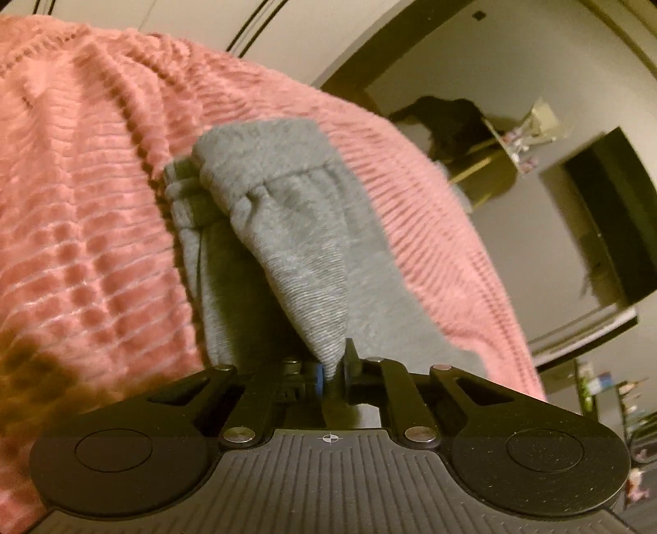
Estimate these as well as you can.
Estimate how far the spot at <311, 314> lies from the spot at <389, 15> in the physical scene.
Options: 5989 mm | 686 mm | 1413 mm | 2909 mm
1413 mm
Which object lies further away from the lens, the spot at <389, 15> or the spot at <287, 287>?
Options: the spot at <287, 287> | the spot at <389, 15>
the spot at <389, 15>
Say the depth of the spot at <420, 420>.
Options: 65 mm | 32 mm
65 mm
What is the distance between the camera and the spot at <311, 314>?
Options: 138 mm | 67 mm | 96 mm
138 mm
Quick sanity check: the spot at <547, 455> more than 21 mm out from the camera?
Options: Yes | No
Yes
How far is the spot at <409, 26> from where the picture was taken?
Options: 1712 mm | 3052 mm | 960 mm | 539 mm
1712 mm
Along the viewing direction, how far away is the spot at <485, 84>?
Options: 350 mm | 969 mm | 582 mm | 1614 mm
1614 mm
